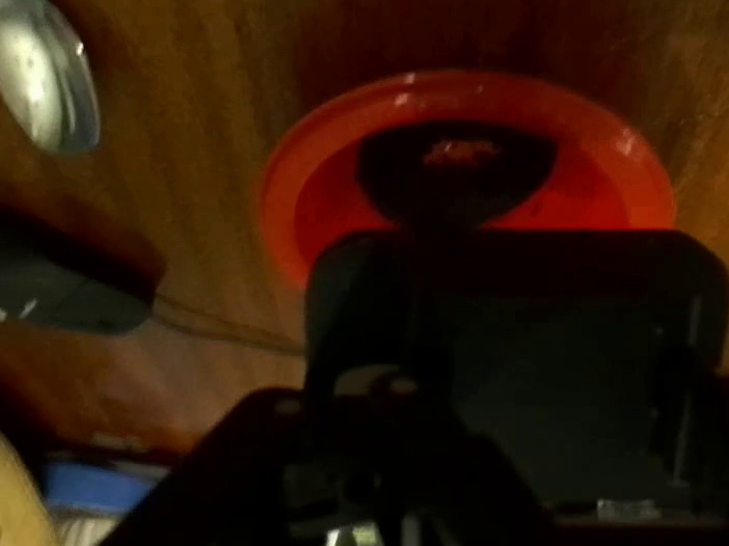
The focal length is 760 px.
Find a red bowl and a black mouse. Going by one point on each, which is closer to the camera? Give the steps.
Red bowl: at (592, 136), depth ≈ 23.6 cm
Black mouse: at (52, 281), depth ≈ 37.3 cm
Depths: 23.6 < 37.3
Answer: red bowl
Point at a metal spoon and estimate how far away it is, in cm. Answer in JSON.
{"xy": [33, 50], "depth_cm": 27.2}
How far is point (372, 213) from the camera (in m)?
0.334
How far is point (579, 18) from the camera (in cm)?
25.8
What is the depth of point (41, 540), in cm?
56.2
